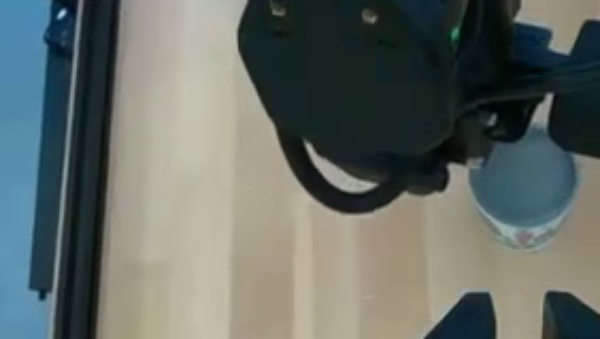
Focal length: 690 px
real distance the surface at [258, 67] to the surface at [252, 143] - 13.1 in.
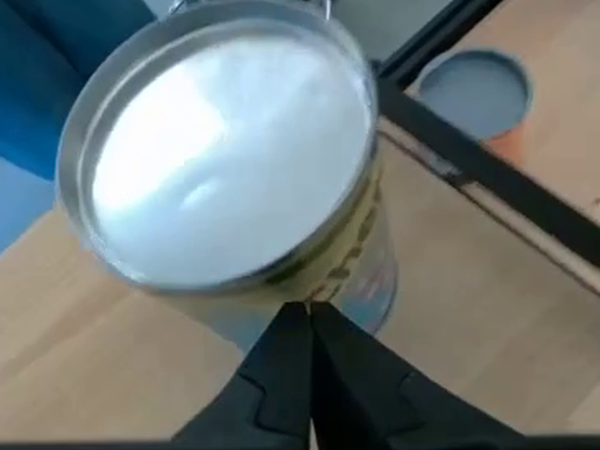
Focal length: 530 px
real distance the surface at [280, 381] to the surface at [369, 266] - 2.4 in.
